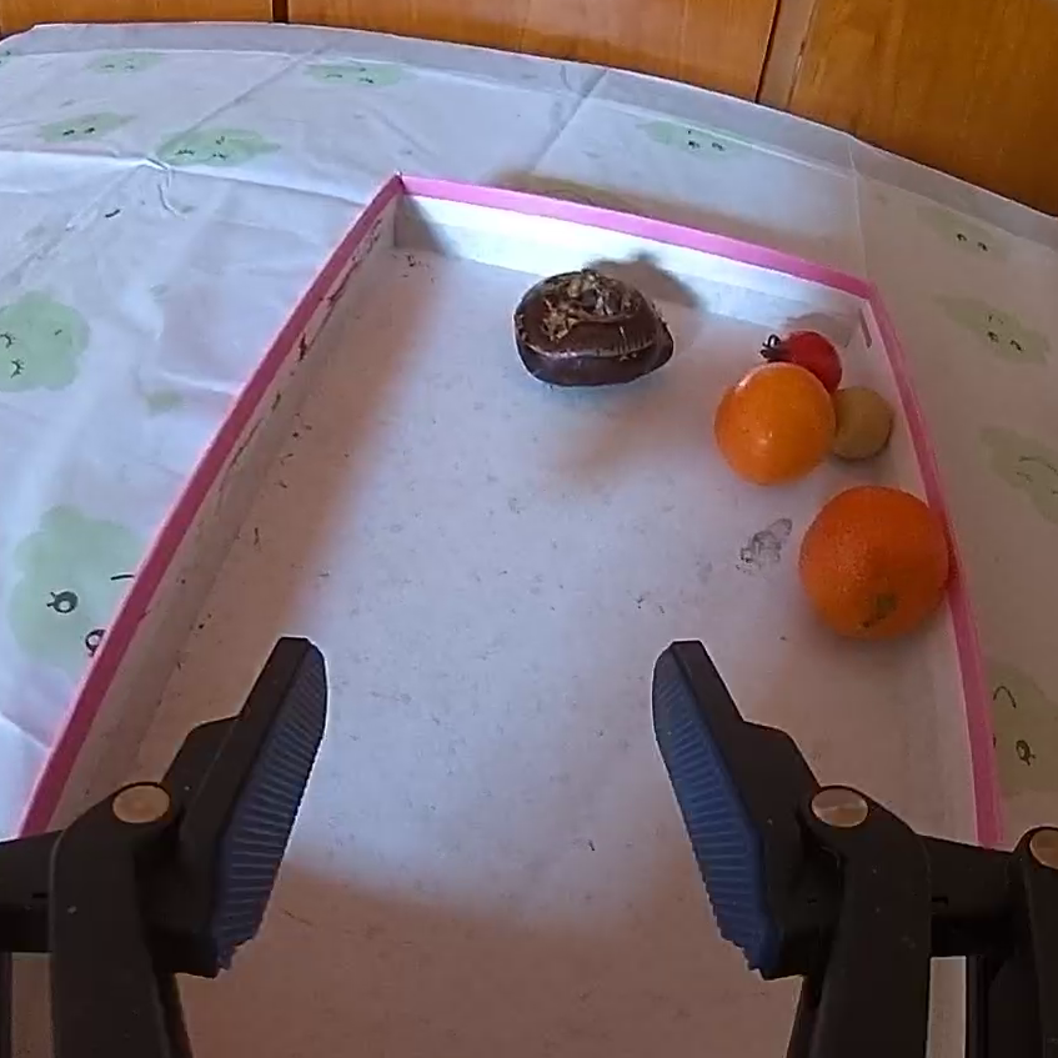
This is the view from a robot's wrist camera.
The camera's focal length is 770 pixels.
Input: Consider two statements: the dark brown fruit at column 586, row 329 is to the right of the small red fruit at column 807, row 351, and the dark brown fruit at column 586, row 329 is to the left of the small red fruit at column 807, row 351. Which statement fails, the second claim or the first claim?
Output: The first claim.
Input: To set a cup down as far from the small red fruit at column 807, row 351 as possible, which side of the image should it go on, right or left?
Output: Left.
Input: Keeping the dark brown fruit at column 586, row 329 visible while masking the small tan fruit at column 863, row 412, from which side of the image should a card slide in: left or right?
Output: Right.
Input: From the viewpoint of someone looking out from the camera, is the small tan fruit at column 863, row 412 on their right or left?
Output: Right.
